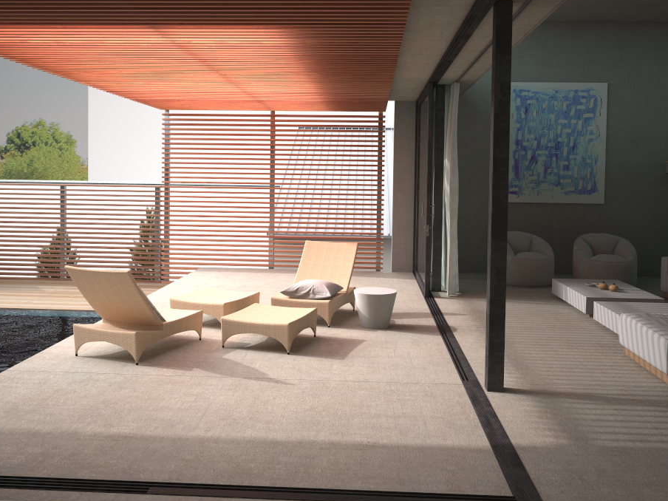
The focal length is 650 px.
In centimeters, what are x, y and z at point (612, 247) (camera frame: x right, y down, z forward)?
(433, -6, 1019)

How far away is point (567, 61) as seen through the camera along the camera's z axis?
35.7 ft

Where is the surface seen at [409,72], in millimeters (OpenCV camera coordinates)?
(943, -2242, 8063)

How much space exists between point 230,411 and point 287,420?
436 millimetres

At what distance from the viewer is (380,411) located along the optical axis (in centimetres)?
466

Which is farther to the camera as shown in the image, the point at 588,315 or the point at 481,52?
the point at 588,315

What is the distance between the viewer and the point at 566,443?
13.5ft

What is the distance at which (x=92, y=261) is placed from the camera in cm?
1179

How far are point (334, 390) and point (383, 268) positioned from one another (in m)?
9.60

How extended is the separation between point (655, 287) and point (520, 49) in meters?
4.44

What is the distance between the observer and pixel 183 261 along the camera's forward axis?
16.2 metres

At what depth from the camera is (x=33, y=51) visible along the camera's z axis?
607cm

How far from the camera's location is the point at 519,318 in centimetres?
767

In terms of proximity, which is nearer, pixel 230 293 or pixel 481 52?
pixel 481 52

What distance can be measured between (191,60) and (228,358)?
2.95m

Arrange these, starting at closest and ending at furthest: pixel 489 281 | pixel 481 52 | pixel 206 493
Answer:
1. pixel 206 493
2. pixel 489 281
3. pixel 481 52

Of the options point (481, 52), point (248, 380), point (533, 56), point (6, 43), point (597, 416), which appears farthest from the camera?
point (533, 56)

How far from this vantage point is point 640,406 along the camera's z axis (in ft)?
15.7

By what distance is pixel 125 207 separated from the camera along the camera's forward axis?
19.0m

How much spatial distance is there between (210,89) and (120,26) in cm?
359

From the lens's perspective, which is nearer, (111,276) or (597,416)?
(597,416)

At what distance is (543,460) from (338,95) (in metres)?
6.28

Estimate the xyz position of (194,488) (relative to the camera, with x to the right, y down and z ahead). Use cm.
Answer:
(-72, 123, 348)
